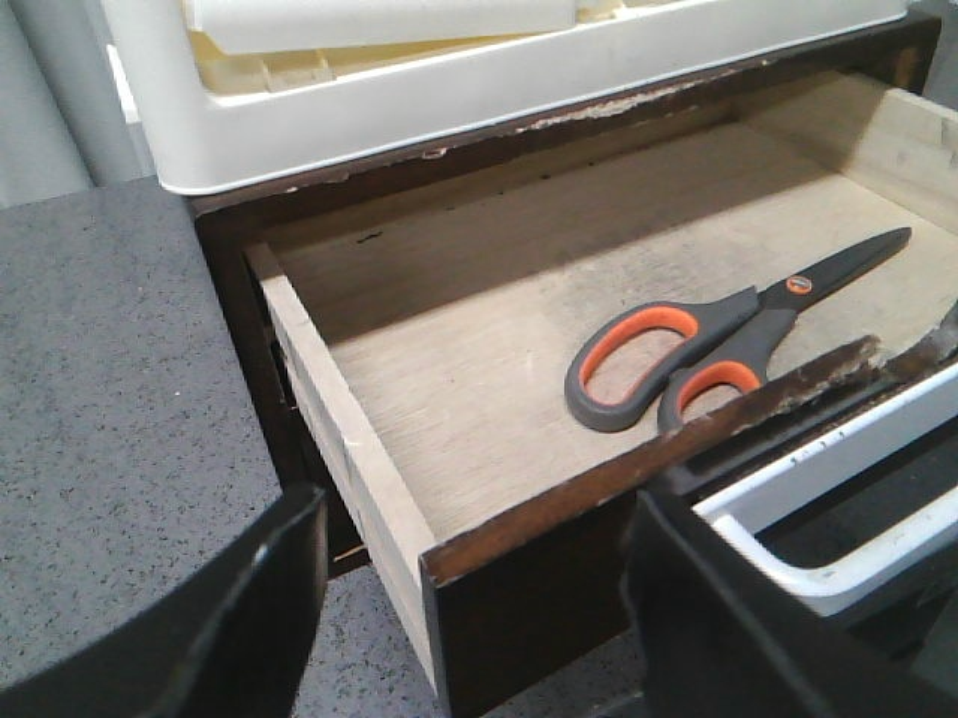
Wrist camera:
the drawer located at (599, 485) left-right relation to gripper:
right
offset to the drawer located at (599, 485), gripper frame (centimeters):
right: 3; down: 2; forward: 5
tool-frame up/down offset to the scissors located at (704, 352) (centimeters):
down: 4
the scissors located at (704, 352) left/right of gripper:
right
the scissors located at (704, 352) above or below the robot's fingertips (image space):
above
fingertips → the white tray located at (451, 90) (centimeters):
18
